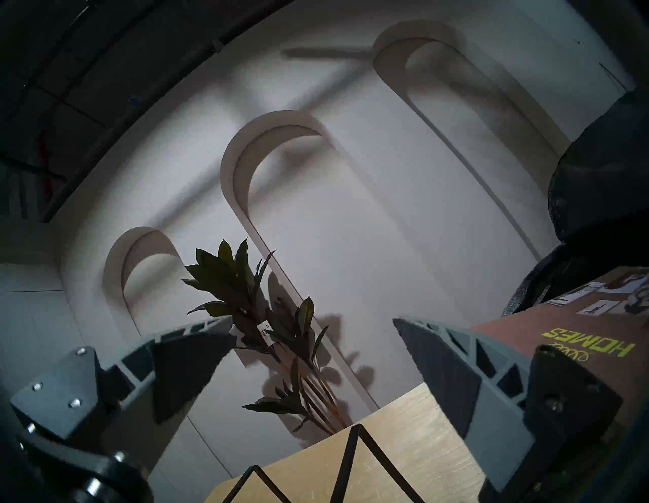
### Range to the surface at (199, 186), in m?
about 1.622 meters

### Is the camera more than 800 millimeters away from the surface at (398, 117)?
yes

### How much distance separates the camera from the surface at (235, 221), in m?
about 1.554 meters

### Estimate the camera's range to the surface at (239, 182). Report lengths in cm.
about 178.7 centimeters

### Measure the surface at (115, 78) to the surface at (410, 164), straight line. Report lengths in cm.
about 367.7 centimeters

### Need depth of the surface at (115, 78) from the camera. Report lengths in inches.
about 96.5 inches

